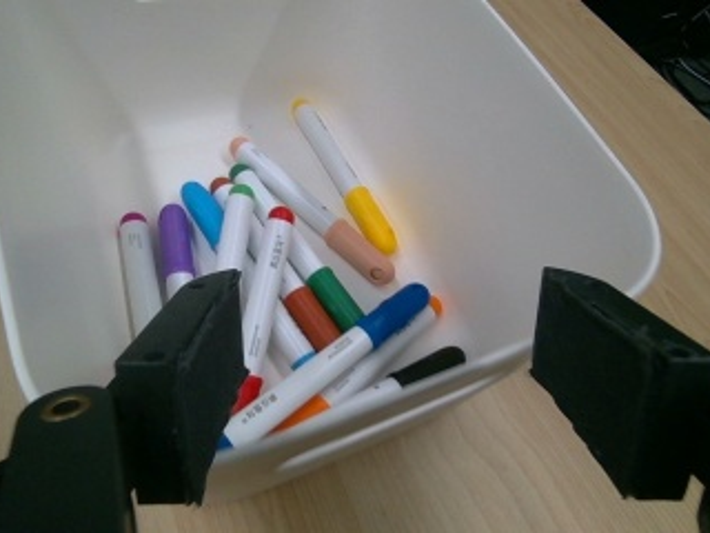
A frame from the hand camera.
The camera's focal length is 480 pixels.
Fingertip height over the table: 6 in
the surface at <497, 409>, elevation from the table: 0 in
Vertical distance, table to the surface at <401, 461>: 0 in
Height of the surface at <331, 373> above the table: 1 in
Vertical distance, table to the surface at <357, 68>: 2 in
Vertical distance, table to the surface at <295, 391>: 1 in
